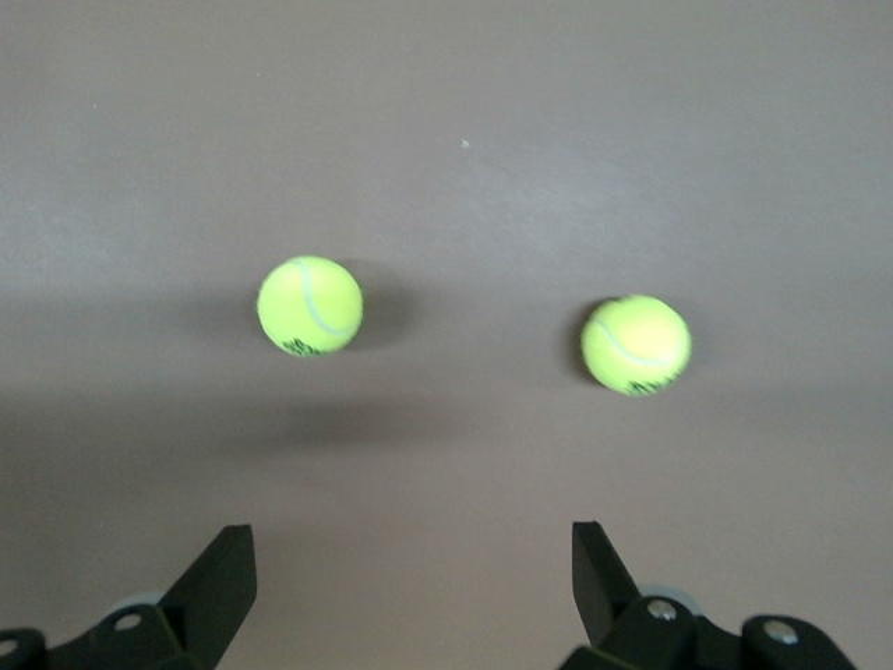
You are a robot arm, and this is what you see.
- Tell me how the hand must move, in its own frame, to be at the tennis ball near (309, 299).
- The gripper should go 7.6 cm left, 6.3 cm up and 18.6 cm forward.
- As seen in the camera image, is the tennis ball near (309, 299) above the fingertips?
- Yes.
